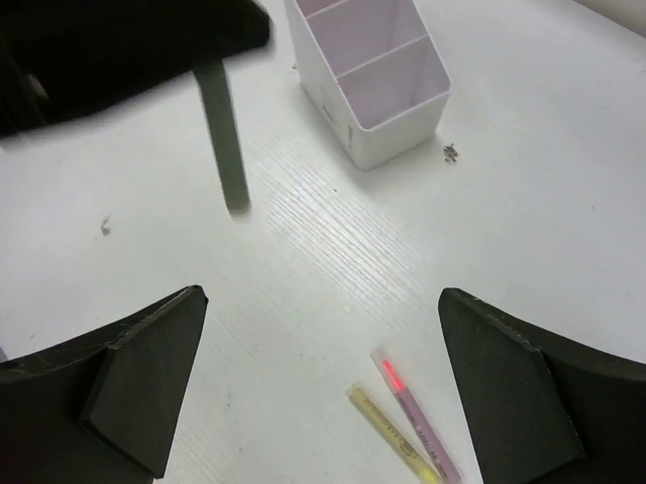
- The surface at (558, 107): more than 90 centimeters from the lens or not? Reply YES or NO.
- NO.
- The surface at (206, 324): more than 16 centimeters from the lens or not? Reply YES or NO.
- YES.
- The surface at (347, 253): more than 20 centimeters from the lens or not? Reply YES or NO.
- YES.
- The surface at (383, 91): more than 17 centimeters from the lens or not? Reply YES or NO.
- YES.
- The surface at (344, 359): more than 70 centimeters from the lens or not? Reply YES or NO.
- NO.
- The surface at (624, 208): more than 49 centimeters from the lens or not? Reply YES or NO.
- NO.
